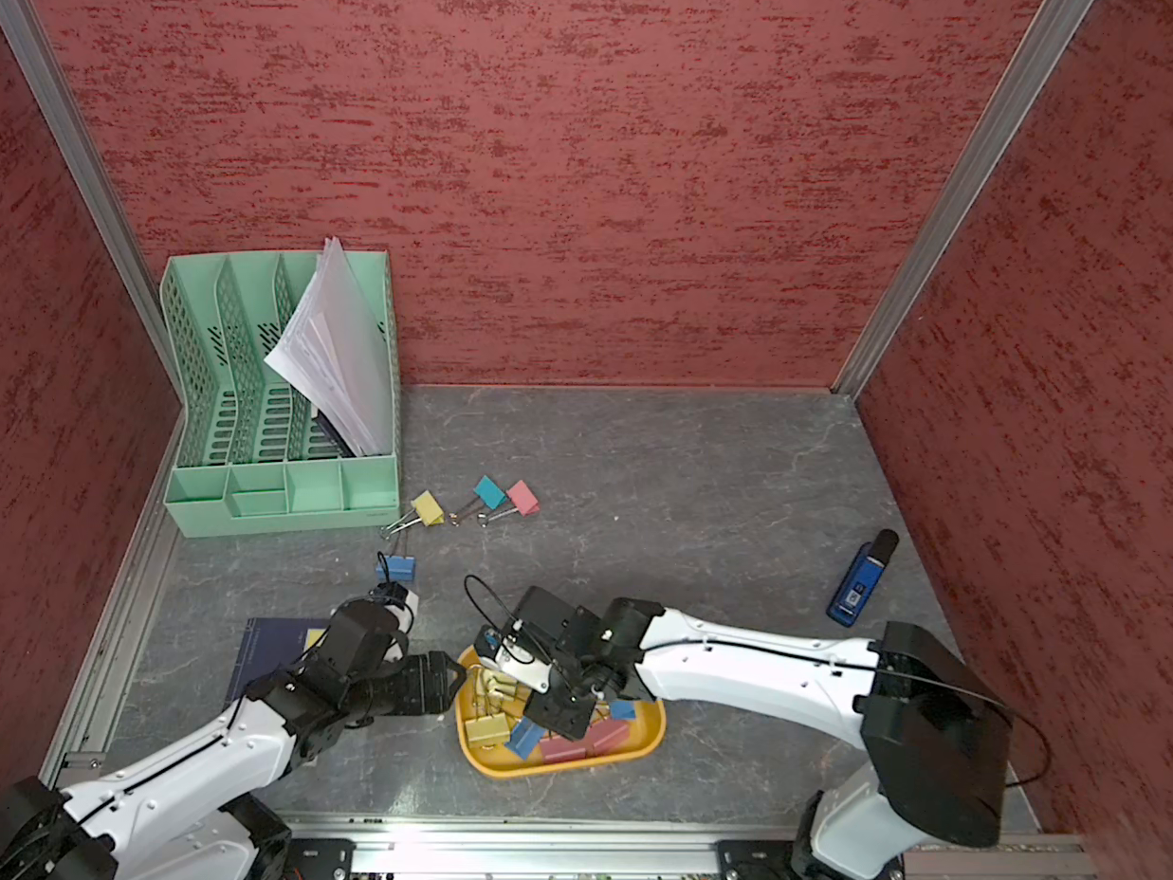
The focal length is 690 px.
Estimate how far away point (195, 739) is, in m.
0.54
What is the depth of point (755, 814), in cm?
80.4
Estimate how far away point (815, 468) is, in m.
1.13
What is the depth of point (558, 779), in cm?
82.4
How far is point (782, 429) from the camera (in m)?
1.19
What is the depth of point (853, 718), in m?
0.46
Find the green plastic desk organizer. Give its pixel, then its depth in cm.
(254, 453), 113.1 cm
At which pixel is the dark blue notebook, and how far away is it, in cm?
(269, 643), 92.9 cm
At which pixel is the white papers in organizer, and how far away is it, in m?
(334, 346), 0.958 m
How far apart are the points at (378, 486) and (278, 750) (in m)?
0.53
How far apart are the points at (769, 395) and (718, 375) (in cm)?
9.5
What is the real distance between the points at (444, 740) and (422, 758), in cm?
3.3
